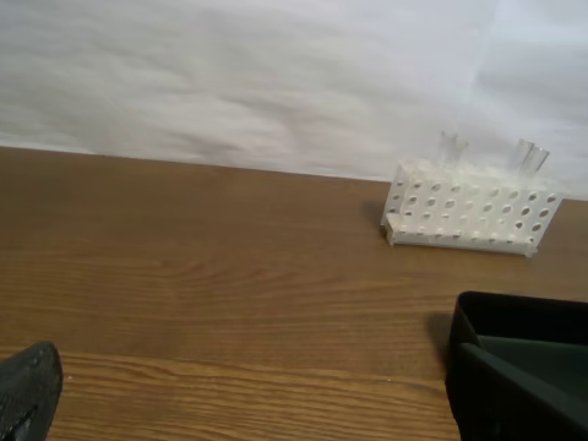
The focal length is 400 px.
Is the tray at (x=554, y=314) on the gripper's right or left side? Answer: right
Side of the rack at (x=471, y=208) with respect to the end effector: left or right? Answer: right
Give the along-axis distance from the fingertip plane to the rack at (x=471, y=208). Give it in inches. Digits only. Answer: 14.0
how far forward must the claw go to be level with the tray at (x=554, y=314)
Give it in inches. Digits only. Answer: 8.2
